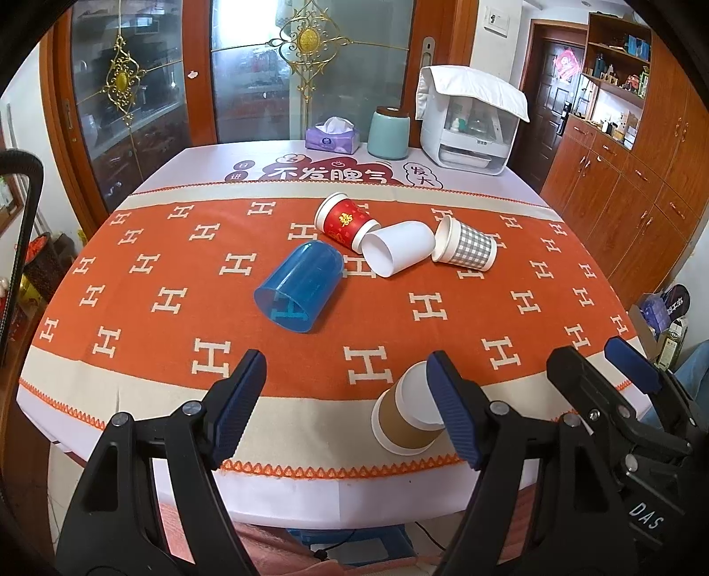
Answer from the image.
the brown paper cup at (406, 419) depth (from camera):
178 mm
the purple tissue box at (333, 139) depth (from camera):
671 mm
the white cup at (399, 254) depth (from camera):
346 mm
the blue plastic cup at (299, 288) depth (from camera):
279 mm
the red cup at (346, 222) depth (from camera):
376 mm
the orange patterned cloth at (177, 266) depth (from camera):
362 mm
